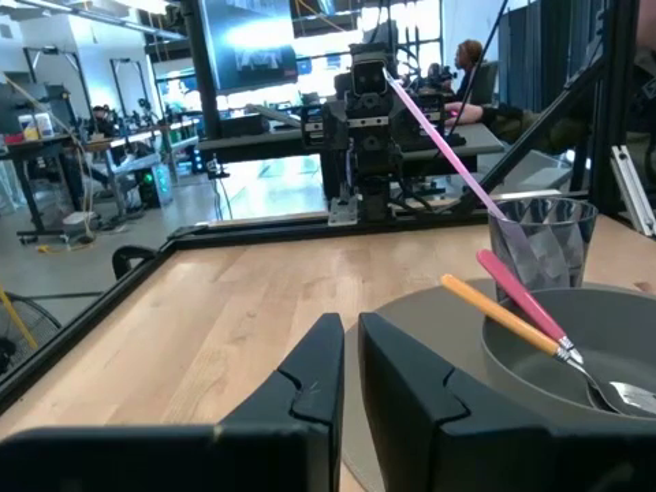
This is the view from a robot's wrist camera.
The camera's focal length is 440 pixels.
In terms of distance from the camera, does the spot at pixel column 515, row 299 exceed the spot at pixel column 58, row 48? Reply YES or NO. NO.
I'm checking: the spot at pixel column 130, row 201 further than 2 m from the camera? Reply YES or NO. YES.
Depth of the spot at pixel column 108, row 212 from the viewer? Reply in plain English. 4.61 m, roughly.
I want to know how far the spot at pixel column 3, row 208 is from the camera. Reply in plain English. Roughly 4.62 m from the viewpoint.
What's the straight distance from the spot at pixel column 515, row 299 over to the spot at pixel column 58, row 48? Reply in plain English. I get 5.58 m.
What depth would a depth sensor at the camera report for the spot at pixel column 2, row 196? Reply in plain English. 4.50 m.
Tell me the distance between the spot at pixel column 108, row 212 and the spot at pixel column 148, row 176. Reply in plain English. That's roughly 0.56 m.
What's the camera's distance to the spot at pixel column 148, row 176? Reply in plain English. Estimated at 4.71 m.
